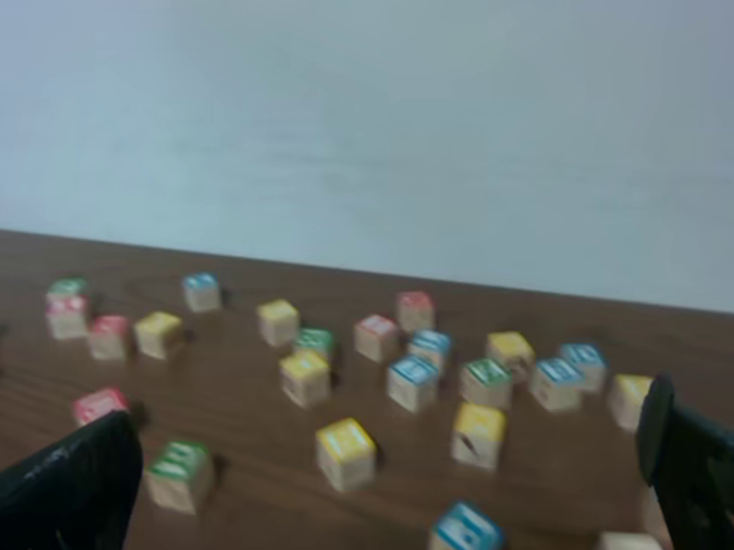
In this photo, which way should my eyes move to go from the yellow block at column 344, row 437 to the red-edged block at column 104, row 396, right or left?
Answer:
left
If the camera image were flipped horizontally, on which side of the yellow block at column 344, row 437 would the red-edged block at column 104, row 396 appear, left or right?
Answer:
right
